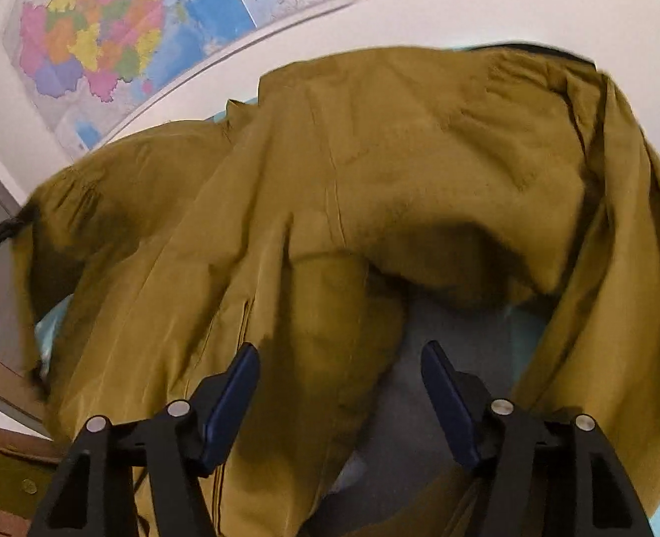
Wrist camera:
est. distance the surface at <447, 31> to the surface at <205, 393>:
0.480 m.
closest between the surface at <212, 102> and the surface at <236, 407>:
The surface at <236, 407>.
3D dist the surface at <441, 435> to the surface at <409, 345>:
0.053 m.
